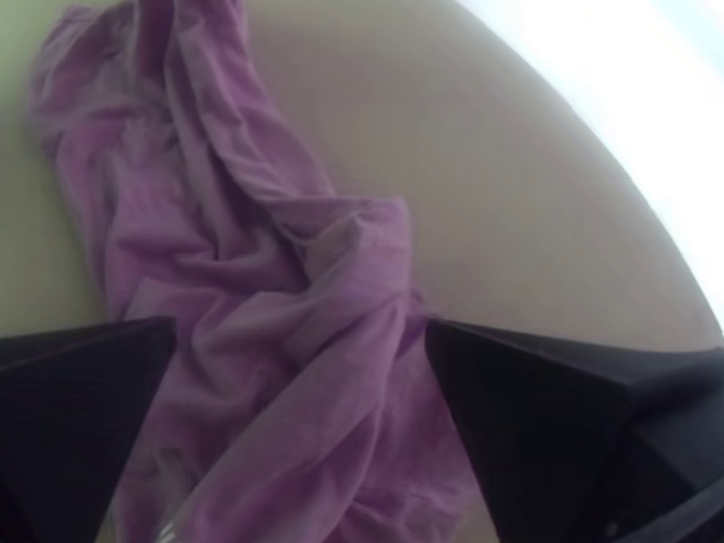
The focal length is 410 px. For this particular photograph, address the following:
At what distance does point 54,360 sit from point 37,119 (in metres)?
0.306

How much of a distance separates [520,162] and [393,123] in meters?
0.118

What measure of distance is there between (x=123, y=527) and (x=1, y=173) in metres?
0.260

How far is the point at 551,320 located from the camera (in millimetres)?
283

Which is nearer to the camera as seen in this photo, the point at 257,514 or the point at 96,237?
the point at 257,514

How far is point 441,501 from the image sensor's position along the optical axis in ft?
0.637

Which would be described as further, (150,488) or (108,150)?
(108,150)

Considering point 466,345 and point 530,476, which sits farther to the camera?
point 466,345

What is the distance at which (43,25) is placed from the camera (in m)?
0.269

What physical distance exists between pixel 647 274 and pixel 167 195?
408mm

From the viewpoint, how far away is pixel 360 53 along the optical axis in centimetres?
33.7

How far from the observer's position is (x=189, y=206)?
213mm

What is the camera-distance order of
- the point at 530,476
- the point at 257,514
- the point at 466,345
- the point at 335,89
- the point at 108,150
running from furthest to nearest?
the point at 335,89
the point at 108,150
the point at 257,514
the point at 466,345
the point at 530,476

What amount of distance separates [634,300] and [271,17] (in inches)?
16.80

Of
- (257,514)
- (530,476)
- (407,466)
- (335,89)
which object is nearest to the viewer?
(530,476)

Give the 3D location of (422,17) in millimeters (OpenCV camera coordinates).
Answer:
(75, -273, 387)

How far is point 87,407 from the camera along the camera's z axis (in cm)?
6.2

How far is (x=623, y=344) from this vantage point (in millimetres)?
294

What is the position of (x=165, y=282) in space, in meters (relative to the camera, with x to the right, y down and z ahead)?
(-0.100, 0.008, 0.194)

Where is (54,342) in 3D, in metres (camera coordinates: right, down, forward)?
(-0.053, 0.014, 0.057)

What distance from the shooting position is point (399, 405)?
198mm

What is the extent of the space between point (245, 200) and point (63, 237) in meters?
0.130

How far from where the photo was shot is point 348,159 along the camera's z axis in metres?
0.288
